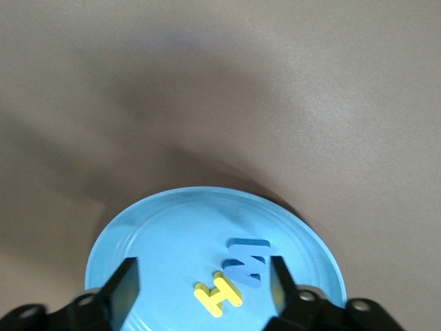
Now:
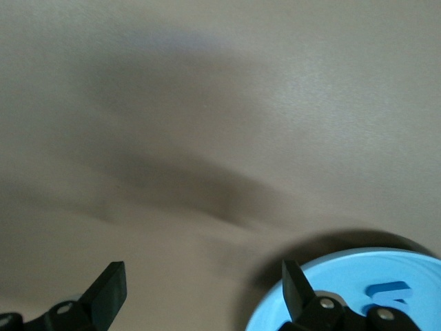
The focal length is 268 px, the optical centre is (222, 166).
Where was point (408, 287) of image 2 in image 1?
[267, 245]
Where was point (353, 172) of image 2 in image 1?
[223, 107]
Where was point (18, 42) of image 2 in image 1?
out of view
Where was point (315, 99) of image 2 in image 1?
[189, 17]
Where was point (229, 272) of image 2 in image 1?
[92, 196]
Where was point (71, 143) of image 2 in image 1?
out of view
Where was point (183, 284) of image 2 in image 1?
[46, 201]
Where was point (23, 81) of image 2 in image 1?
out of view
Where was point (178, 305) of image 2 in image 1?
[40, 224]
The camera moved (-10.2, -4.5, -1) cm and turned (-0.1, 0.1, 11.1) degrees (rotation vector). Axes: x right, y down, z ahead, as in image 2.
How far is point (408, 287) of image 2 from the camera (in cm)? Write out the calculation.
Match in image 1: (267, 245)
Lens distortion: small
With the camera's turn undone = (267, 245) rotated by (0.1, -0.1, -11.1) degrees = (281, 234)
Disparity in x = 281 - 408 = -127 px
Pixels from centre = 281 - 222 = 59 px
Depth = (focal length * move right - pixels from centre * move ahead) / disparity = (268 * (-10.2) - 59 * (-1)) / (-127) = (-2733.6 - (-59)) / (-127) = -2674.6 / (-127) = 21.1 cm
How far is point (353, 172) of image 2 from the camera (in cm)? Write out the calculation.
Match in image 1: (223, 107)
Lens distortion: small
With the camera's turn undone = (223, 107) rotated by (0.1, -0.1, -11.1) degrees = (211, 107)
Disparity in x = 211 - 353 = -142 px
Pixels from centre = 211 - 222 = -11 px
Depth = (focal length * move right - pixels from centre * move ahead) / disparity = (268 * (-10.2) - (-11) * (-1)) / (-142) = (-2733.6 - 11) / (-142) = -2744.6 / (-142) = 19.3 cm
